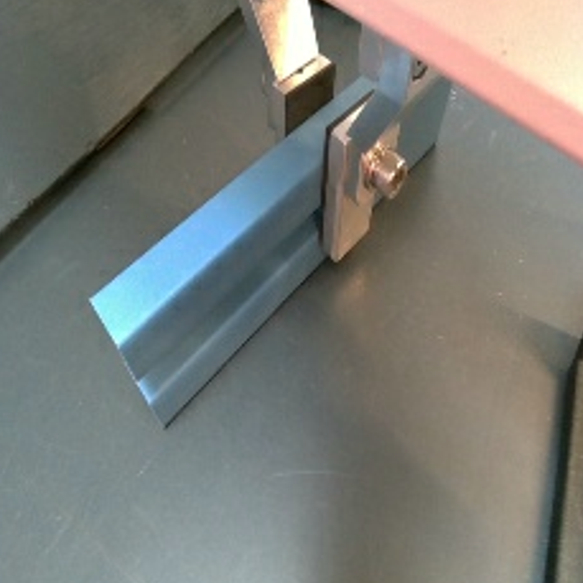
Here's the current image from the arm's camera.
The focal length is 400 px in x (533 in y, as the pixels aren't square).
Need the closer of the spot at pixel [459, 518] and the spot at pixel [26, 362] to the camera.
spot at pixel [459, 518]
What's the spatial distance between the spot at pixel [202, 571] and the spot at pixel [26, 362] (mm)? Leave out the unit.
87
Estimate how far from the lens the spot at pixel [184, 556] is. I need it in mm. Leave out the unit.
107
